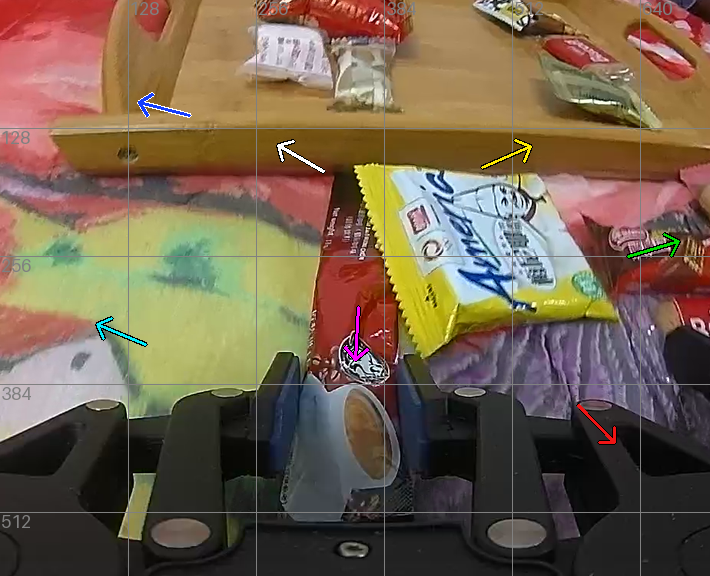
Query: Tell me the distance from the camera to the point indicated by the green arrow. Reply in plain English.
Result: Its depth is about 215 millimeters.
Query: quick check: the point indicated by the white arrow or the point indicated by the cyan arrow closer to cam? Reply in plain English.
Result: Pretty sure it's the point indicated by the cyan arrow.
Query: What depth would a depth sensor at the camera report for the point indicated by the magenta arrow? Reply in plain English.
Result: Close to 170 millimeters.
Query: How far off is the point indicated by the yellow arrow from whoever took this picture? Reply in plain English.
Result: About 233 millimeters from the camera.
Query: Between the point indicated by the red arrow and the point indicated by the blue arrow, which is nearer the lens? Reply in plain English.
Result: The point indicated by the red arrow, it seems.
